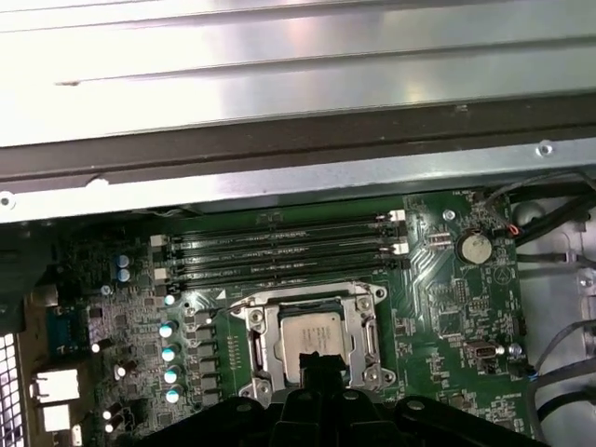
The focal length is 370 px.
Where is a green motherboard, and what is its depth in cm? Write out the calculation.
Position in the image: (201, 307)
Endpoints: (50, 342), (521, 311)
Size in the image = sqrt((521 - 50)^2 + (342 - 311)^2) = 472 px
True size ≈ 30.5 cm
Distance from the camera = focal length * true size / size in the image = 370 * 30.5 / 472 = 23.9 cm
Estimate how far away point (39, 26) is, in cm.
25.9
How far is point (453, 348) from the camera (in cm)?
24.4
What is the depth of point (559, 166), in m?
0.10
